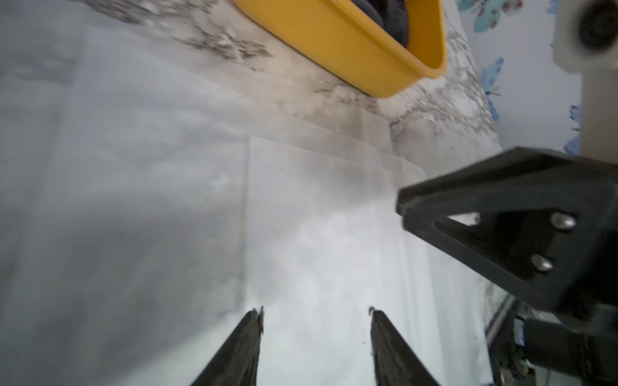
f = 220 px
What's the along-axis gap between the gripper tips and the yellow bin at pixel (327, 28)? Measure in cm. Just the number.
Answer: 16.1
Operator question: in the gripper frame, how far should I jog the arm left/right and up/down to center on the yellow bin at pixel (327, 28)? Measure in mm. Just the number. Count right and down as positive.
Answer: 13, -124
